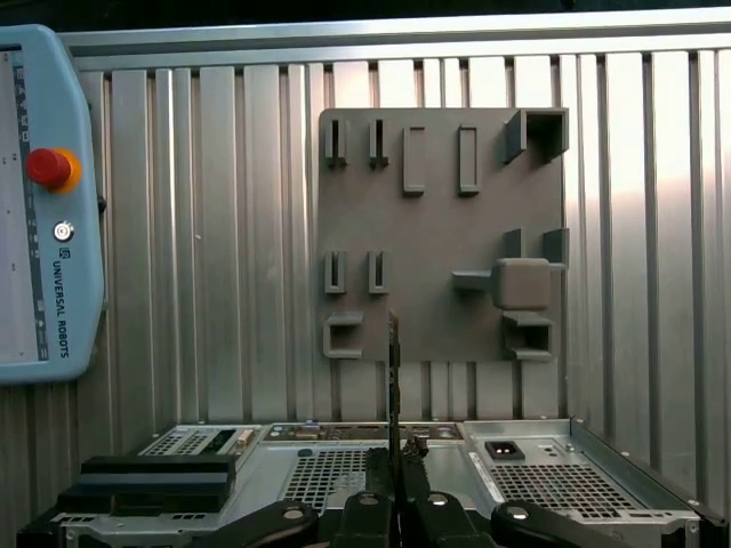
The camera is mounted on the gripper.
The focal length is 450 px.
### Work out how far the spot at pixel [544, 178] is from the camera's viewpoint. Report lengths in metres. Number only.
0.386

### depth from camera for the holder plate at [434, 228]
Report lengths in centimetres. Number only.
38.8

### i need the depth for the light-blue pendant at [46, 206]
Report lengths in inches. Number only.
14.4

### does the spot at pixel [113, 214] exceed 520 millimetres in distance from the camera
no

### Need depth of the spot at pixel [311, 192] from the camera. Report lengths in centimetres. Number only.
39.6

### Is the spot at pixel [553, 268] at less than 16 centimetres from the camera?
no

